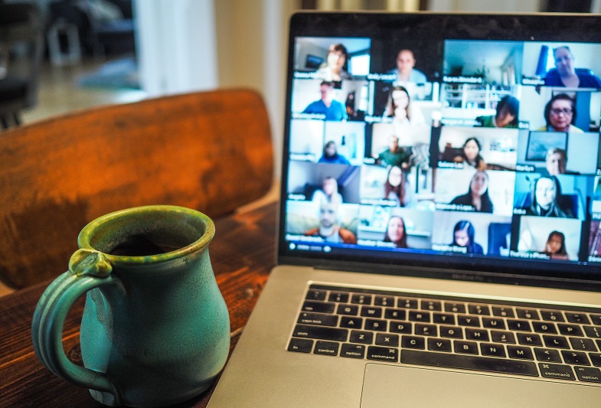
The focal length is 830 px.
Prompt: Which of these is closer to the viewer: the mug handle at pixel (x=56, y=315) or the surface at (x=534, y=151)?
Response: the mug handle at pixel (x=56, y=315)

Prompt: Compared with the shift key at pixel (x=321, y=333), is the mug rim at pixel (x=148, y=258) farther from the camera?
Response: Nope.

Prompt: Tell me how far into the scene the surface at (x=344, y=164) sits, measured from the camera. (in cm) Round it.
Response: Close to 68 cm.

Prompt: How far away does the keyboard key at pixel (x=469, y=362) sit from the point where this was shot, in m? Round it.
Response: Close to 0.56 m.

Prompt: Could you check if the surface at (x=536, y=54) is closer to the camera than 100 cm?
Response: Yep.

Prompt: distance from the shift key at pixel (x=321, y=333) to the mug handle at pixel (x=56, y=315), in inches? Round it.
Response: Around 8 in.

